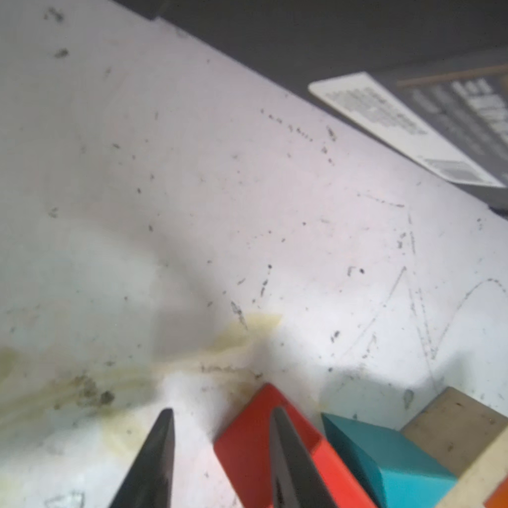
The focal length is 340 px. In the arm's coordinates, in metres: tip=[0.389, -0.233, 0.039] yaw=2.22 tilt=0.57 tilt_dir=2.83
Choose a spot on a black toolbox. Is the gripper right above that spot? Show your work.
Black toolbox: at (424, 10)
Where the gripper would land: (199, 394)
Error right in the picture ~ 0.010 m
Error up in the picture ~ 0.088 m
Picture right, in the arm's axes = (cos(yaw), sin(yaw)) = (cos(2.22), sin(2.22)) = (-0.605, 0.797)
Picture up, in the arm's axes = (-sin(yaw), cos(yaw)) = (-0.797, -0.605)
Move = error right * picture right + error up * picture up = 0.010 * (-0.605, 0.797) + 0.088 * (-0.797, -0.605) = (-0.076, -0.045) m
Target = tip + move = (0.389, -0.233) + (-0.076, -0.045) = (0.313, -0.278) m
Length of the move = sqrt((-0.076)**2 + (-0.045)**2) = 0.088 m
Lined up (within 0.02 m)? 0.088 >= 0.02, so no
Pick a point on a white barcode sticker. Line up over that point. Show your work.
White barcode sticker: at (398, 129)
Where the gripper would land: (199, 394)
Error right in the picture ~ 0.051 m
Error up in the picture ~ 0.079 m
Picture right, in the arm's axes = (cos(yaw), sin(yaw)) = (cos(2.22), sin(2.22)) = (-0.605, 0.797)
Picture up, in the arm's axes = (-sin(yaw), cos(yaw)) = (-0.797, -0.605)
Move = error right * picture right + error up * picture up = 0.051 * (-0.605, 0.797) + 0.079 * (-0.797, -0.605) = (-0.094, -0.007) m
Target = tip + move = (0.389, -0.233) + (-0.094, -0.007) = (0.295, -0.240) m
Length of the move = sqrt((-0.094)**2 + (-0.007)**2) = 0.094 m
Lined up to begin with (within 0.02 m)? 0.094 >= 0.02, so no
